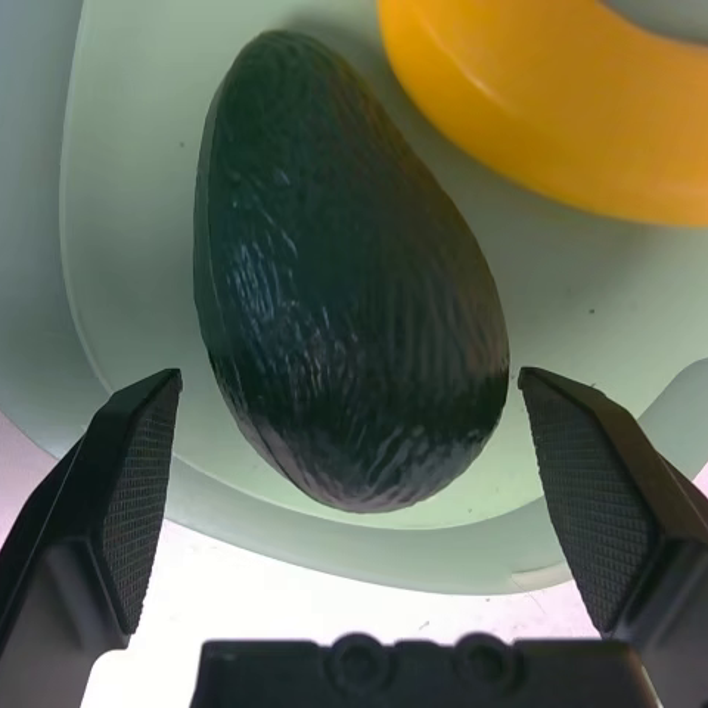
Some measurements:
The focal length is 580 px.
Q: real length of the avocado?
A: Maybe 3.5 in.
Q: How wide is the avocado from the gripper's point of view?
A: Around 2.1 in, I'd say.
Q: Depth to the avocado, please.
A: Around 3.8 in.
